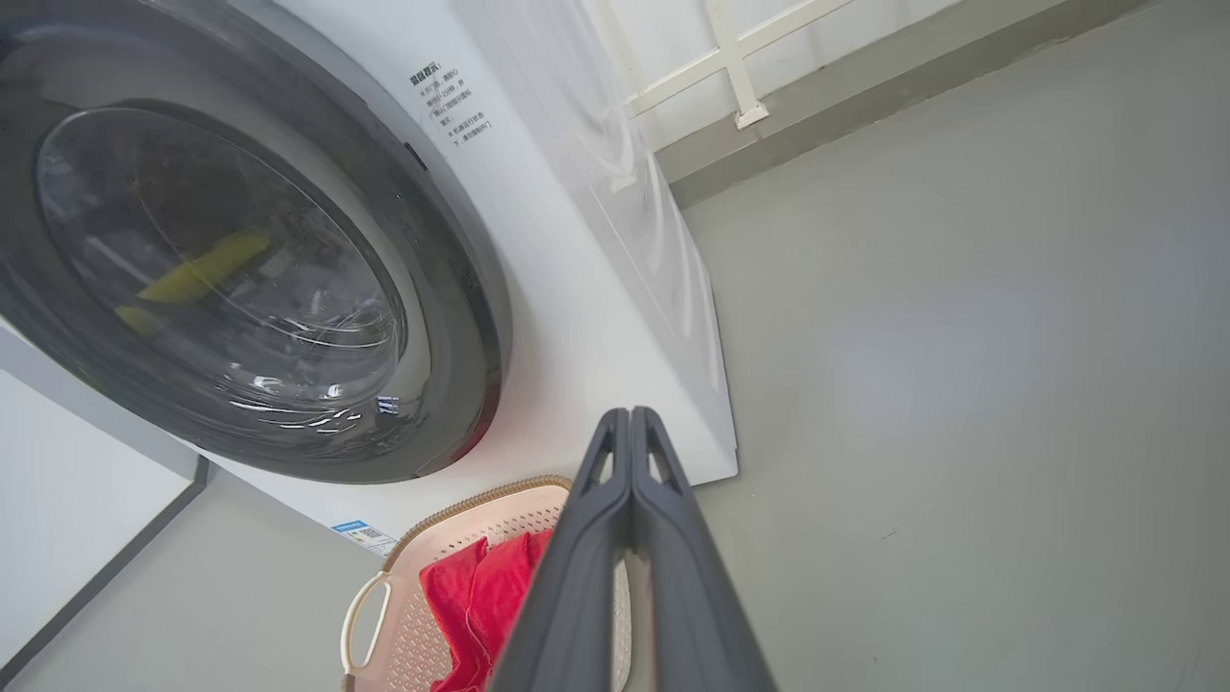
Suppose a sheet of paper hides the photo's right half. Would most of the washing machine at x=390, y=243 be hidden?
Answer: no
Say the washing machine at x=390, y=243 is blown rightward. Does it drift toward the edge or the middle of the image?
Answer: the middle
